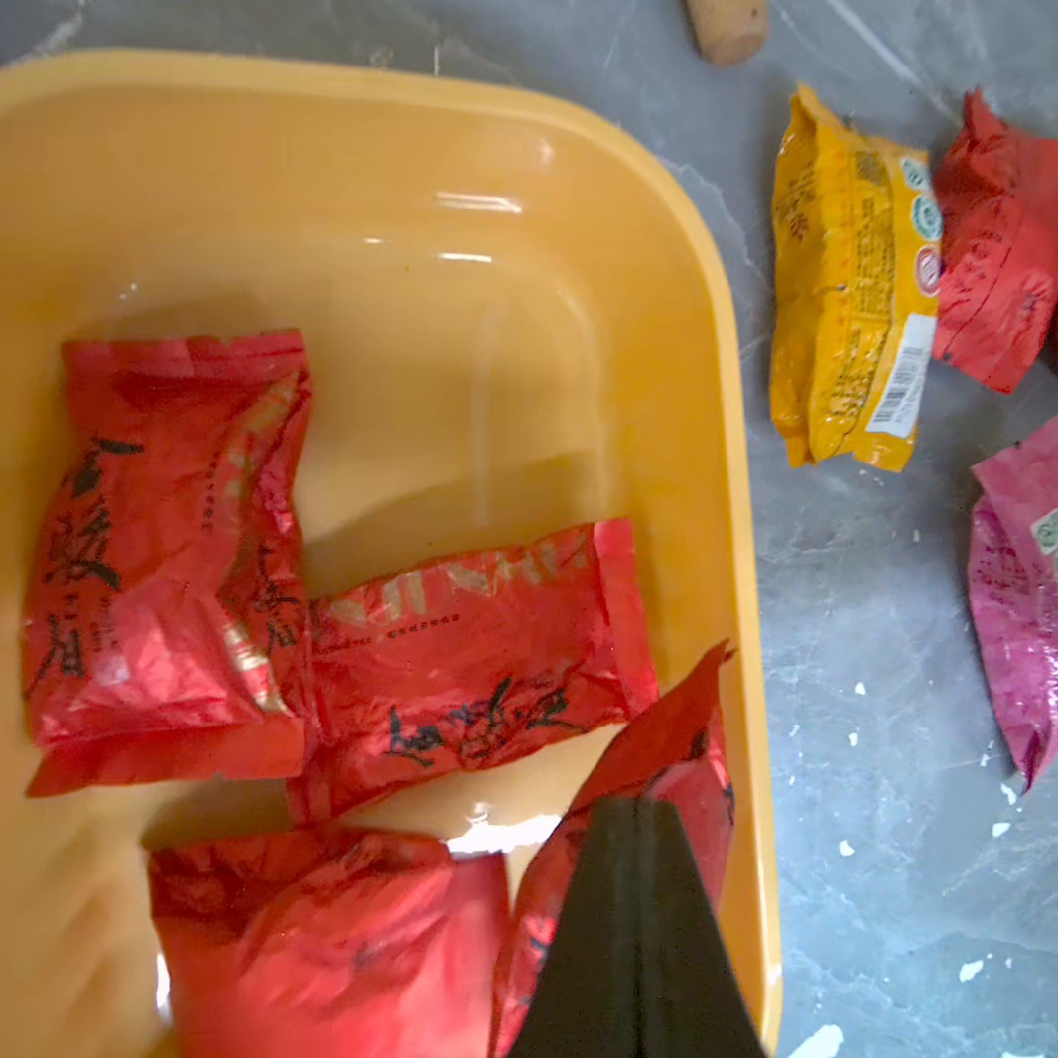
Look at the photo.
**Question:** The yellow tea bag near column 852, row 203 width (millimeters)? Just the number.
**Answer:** 52

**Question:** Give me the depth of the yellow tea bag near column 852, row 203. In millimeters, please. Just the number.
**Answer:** 207

